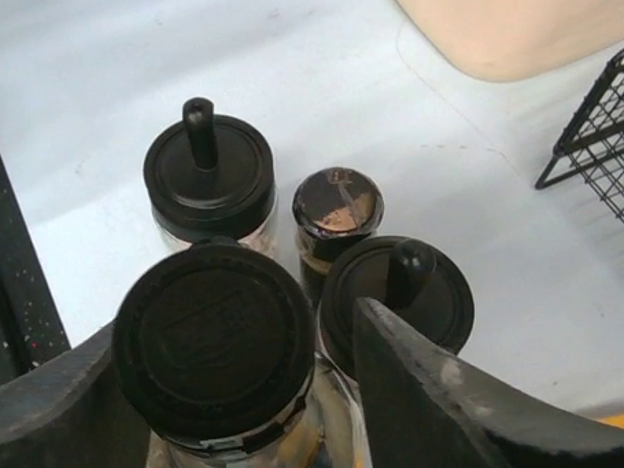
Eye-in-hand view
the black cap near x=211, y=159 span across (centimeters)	6.6
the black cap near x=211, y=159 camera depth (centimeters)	26.7
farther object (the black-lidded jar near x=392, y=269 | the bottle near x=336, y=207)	bottle
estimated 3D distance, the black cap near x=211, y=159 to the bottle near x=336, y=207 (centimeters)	6.0
